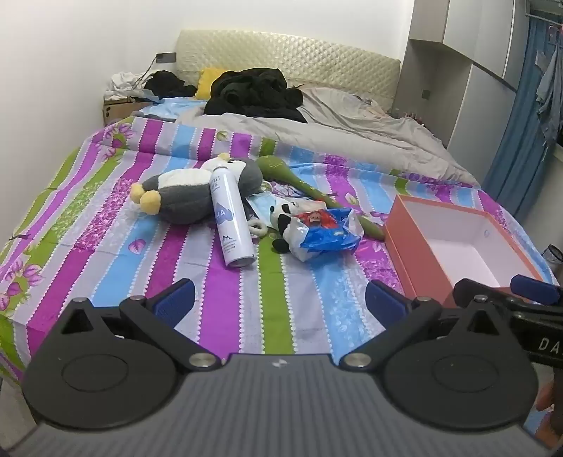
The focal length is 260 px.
How much is the width of the white spray can in centimetres? Tell me briefly.
roughly 6.0cm
How much distance separates the camera from the white spray can in centimetres? Tell me briefly.
Roughly 50.0cm.
Looking at this photo, what's the depth of the striped bedspread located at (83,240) in centimetres? Tell me briefly.
Maybe 48.7cm.
From the green long-handled plush located at (274,168), how far is the white spray can located at (235,237) in centimetres? Tell me briefly.
I get 36.1cm.
